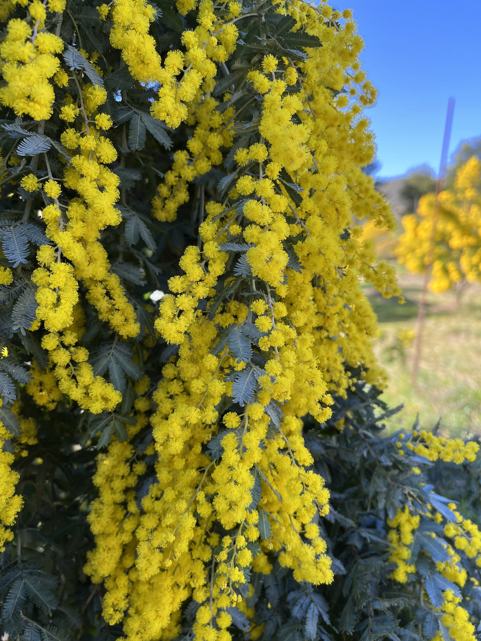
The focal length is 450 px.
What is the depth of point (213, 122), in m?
0.735
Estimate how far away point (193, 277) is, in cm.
65.0
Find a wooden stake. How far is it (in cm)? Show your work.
Position in the image: (432, 239)
Endpoints: (413, 384), (451, 97)
Apparent size = sqrt((451 - 413)**2 + (384 - 97)**2) = 290 px
Real size ~ 165.0 cm
Depth = focal length * real size / apparent size = 450 * 165.0 / 290 = 256.0 cm
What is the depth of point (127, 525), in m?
0.722
